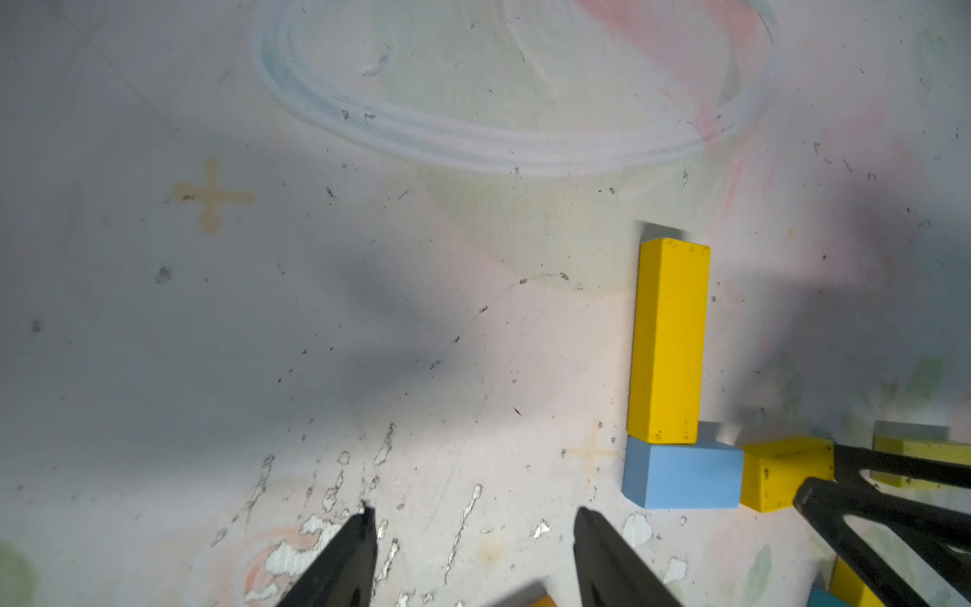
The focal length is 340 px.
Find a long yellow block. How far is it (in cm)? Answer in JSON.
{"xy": [672, 274], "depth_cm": 15.9}
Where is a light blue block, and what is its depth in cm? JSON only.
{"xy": [675, 477], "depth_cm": 16.0}
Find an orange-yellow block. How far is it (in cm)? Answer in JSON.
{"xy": [847, 587], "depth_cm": 20.8}
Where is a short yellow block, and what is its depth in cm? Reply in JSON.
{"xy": [784, 462], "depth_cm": 17.9}
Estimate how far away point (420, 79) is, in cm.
13.8
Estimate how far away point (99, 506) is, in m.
0.111
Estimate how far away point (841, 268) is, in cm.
21.4
